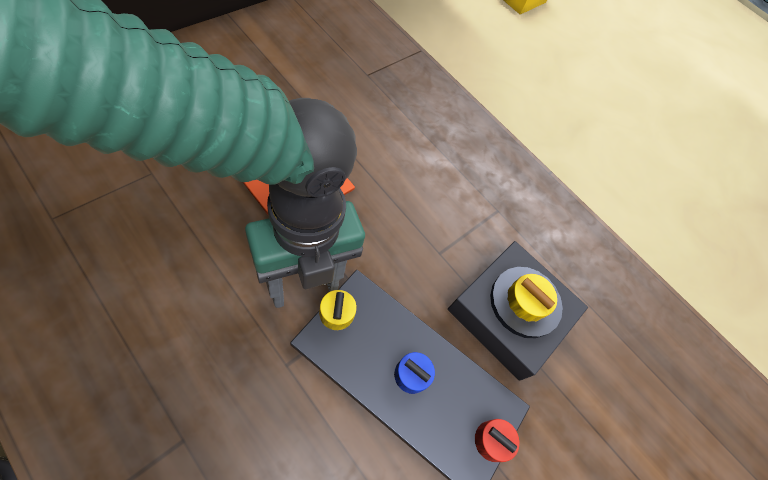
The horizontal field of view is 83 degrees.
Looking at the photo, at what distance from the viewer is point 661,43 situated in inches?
91.87

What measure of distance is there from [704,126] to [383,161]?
210.9 centimetres

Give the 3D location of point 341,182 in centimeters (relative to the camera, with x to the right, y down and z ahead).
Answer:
(-3.1, -4.3, 32.3)

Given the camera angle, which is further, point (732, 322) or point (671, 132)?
point (671, 132)

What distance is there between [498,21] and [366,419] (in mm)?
2197

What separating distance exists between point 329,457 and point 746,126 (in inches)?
101.98

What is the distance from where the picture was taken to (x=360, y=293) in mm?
572

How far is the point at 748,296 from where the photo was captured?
5.479 ft

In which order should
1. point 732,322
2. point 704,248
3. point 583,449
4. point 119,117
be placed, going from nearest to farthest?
1. point 119,117
2. point 583,449
3. point 732,322
4. point 704,248

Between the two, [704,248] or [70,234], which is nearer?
[70,234]

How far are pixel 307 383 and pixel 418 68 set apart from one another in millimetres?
580

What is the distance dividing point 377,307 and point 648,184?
1737mm

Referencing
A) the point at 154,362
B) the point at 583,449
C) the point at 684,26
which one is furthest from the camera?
the point at 684,26

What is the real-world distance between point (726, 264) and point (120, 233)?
80.82 inches

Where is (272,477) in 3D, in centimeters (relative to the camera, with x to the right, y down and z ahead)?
(-12.1, 25.7, 47.3)

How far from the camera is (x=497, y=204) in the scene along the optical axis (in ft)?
2.263

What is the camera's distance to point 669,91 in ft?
7.082

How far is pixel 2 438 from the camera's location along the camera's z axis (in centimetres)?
44.8

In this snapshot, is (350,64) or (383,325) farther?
(350,64)

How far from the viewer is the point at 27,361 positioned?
0.483 metres

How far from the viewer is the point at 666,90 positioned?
2158 mm

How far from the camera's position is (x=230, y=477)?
466mm

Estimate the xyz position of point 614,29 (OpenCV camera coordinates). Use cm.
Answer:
(122.4, -111.8, 231.9)
